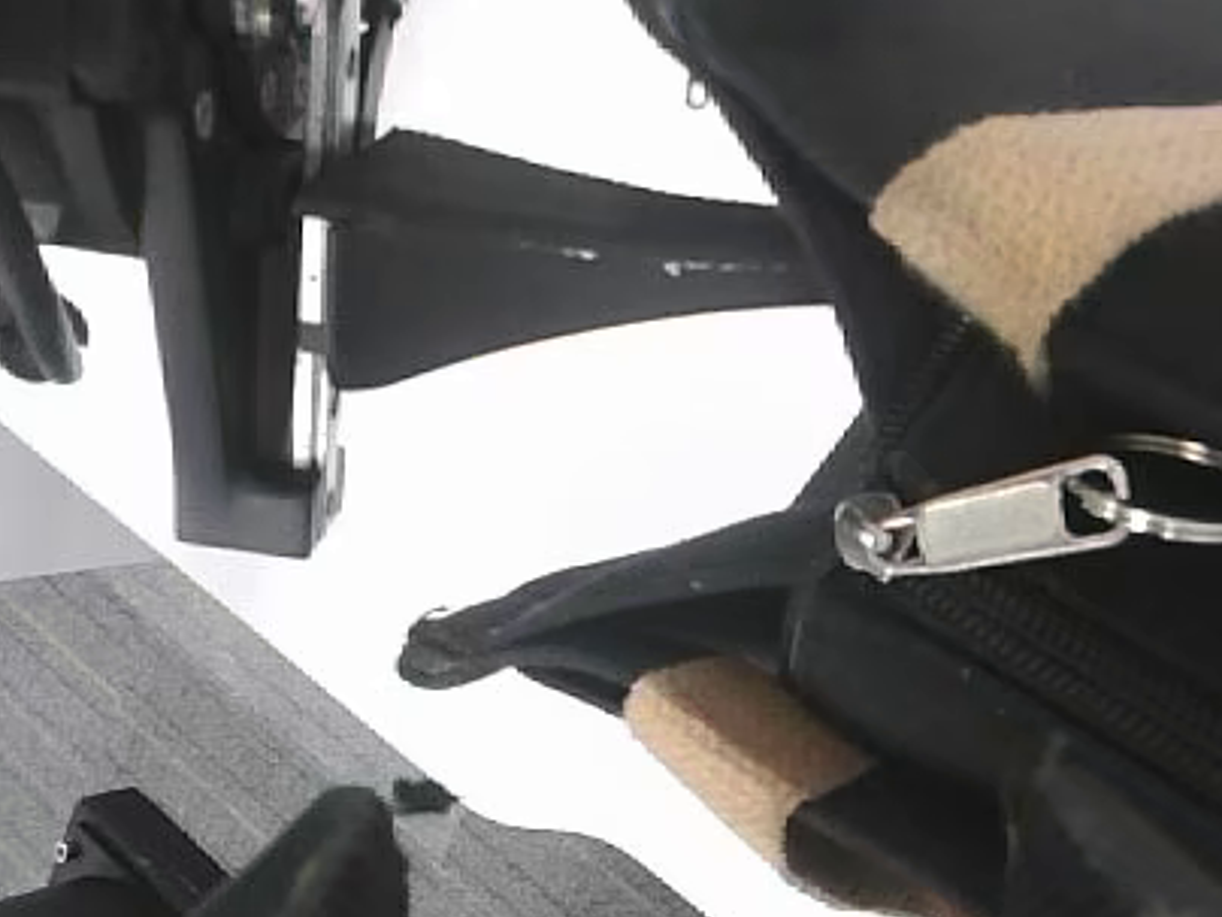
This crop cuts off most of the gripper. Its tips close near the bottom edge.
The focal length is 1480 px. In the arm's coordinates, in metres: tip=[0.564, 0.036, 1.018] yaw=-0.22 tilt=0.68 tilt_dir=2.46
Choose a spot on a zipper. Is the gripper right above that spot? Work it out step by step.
Zipper: pixel (1202, 746)
Spot straight below the gripper: (986, 758)
Error right in the picture: about 0.023 m
Error up in the picture: about 0.004 m
Picture right, in the arm's axes = (cos(yaw), sin(yaw)) = (cos(-0.22), sin(-0.22)) = (0.976, -0.218)
Picture up, in the arm's axes = (-sin(yaw), cos(yaw)) = (0.218, 0.976)
Move = error right * picture right + error up * picture up = 0.023 * (0.976, -0.218) + 0.004 * (0.218, 0.976) = (0.023, -0.001) m
New position = tip + move = (0.564, 0.036) + (0.023, -0.001) = (0.587, 0.035) m
Length of the move = sqrt(0.023^2 + (-0.001)^2) = 0.023 m
Lined up (within 0.02 m)? 0.023 >= 0.02, so no
